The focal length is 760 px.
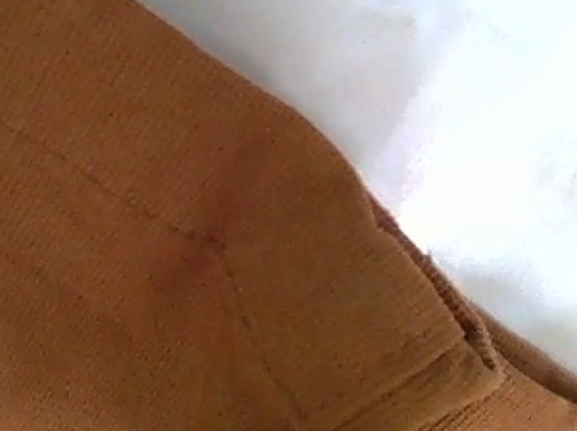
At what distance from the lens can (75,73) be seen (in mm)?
81

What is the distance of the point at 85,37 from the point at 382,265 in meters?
0.041

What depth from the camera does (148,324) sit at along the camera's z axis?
9.4 cm

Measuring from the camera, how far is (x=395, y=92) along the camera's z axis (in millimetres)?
87

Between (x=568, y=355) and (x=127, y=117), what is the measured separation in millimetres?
67

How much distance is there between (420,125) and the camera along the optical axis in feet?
0.293

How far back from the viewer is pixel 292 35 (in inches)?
3.27

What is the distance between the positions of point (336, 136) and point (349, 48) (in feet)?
0.033

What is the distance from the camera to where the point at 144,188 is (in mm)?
87

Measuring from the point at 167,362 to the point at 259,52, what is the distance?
0.132ft

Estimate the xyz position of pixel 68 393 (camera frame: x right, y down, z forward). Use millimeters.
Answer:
(-29, 23, 95)

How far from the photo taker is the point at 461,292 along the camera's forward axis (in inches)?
3.86

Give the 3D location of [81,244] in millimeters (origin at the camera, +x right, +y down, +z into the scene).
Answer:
(-25, 3, 89)

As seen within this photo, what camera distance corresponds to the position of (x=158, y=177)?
86 mm

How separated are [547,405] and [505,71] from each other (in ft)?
0.147

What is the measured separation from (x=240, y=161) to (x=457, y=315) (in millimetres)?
33

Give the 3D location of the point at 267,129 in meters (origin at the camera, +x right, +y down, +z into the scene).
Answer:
(-0.003, -0.010, 0.086)

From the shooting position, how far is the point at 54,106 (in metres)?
0.082
